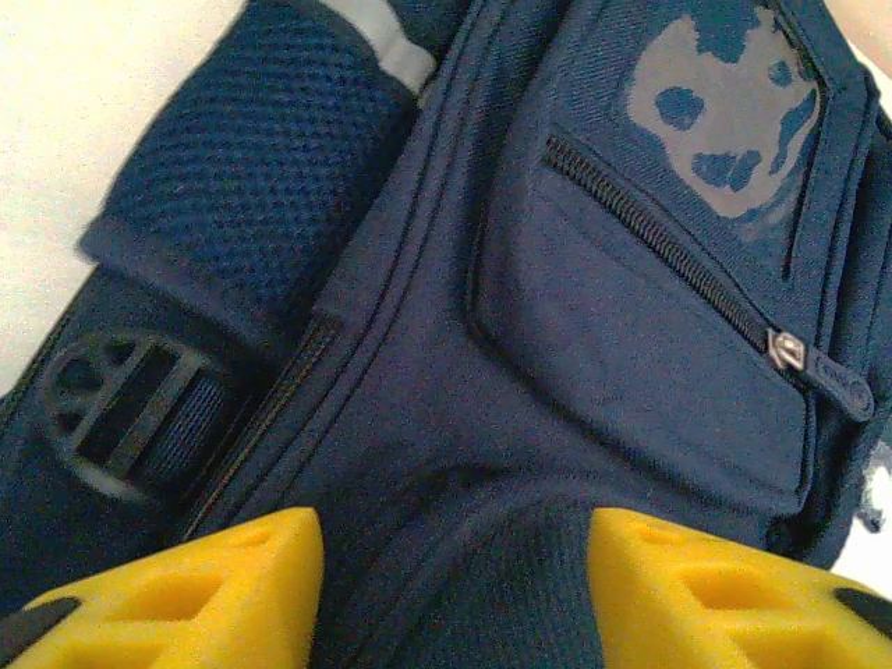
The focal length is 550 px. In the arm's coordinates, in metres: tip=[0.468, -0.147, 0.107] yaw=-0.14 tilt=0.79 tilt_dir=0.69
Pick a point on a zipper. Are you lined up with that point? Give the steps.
Zipper: pixel (324, 328)
Going straight down, the gripper lands at: (295, 476)
Offset right in the image ~ -0.016 m (measured in the arm's xy plane; from this camera angle, the point appears right of the landing spot)
Offset up in the image ~ 0.038 m
Image right, in the arm's axes = (cos(yaw), sin(yaw)) = (cos(-0.14), sin(-0.14)) = (0.990, -0.140)
Image up, in the arm's axes = (-sin(yaw), cos(yaw)) = (0.140, 0.990)
Move = offset right * image right + offset up * image up = -0.016 * (0.990, -0.140) + 0.038 * (0.140, 0.990) = (-0.011, 0.040) m
Target = tip + move = (0.468, -0.147) + (-0.011, 0.040) = (0.457, -0.107) m
Distance to move = sqrt((-0.011)**2 + 0.040**2) = 0.041 m
Lined up (within 0.02 m)? 0.041 >= 0.02, so no
